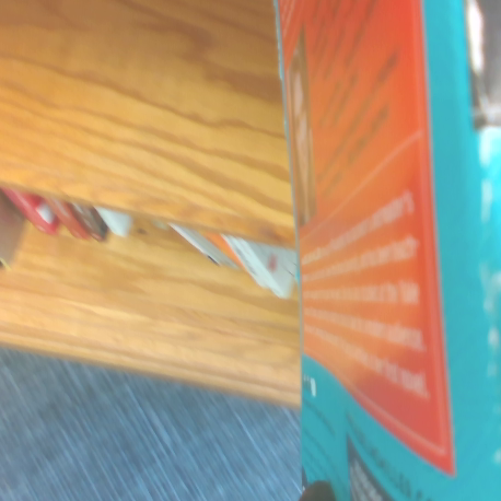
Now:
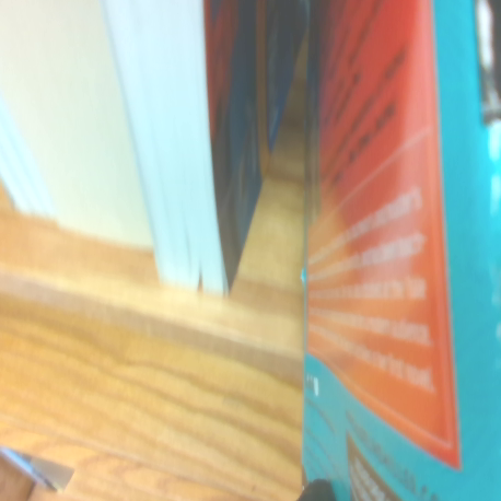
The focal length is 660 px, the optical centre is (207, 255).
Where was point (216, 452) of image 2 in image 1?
[132, 169]
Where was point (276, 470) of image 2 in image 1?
[179, 179]
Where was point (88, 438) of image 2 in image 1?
[27, 163]
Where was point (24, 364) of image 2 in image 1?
out of view
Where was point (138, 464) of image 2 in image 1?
[70, 180]
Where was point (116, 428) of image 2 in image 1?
[50, 155]
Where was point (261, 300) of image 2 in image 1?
out of view
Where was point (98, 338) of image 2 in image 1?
[28, 86]
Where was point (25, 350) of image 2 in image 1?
out of view
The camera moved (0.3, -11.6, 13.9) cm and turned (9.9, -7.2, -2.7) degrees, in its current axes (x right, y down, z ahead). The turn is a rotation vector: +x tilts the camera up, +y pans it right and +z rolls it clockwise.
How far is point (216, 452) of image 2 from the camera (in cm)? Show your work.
In image 1: (132, 169)
Lens distortion: small
Without the rotation = (132, 169) rotated by (-9.9, 7.2, 2.7) degrees = (217, 282)
Disparity in y = 282 - 452 = -170 px
Pixels from centre = 282 - 255 = 27 px
Depth = (focal length * move down - pixels from centre * move ahead) / disparity = (660 * (-11.6) - 27 * 13.9) / (-170) = (-7656 - 375.3) / (-170) = -8031.3 / (-170) = 47.2 cm
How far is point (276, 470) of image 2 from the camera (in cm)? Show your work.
In image 1: (179, 179)
Lens distortion: small
Without the rotation = (179, 179) rotated by (-9.9, 7.2, 2.7) degrees = (263, 294)
Disparity in y = 294 - 470 = -176 px
Pixels from centre = 294 - 255 = 39 px
Depth = (focal length * move down - pixels from centre * move ahead) / disparity = (660 * (-11.6) - 39 * 13.9) / (-176) = (-7656 - 542.1) / (-176) = -8198.1 / (-176) = 46.6 cm
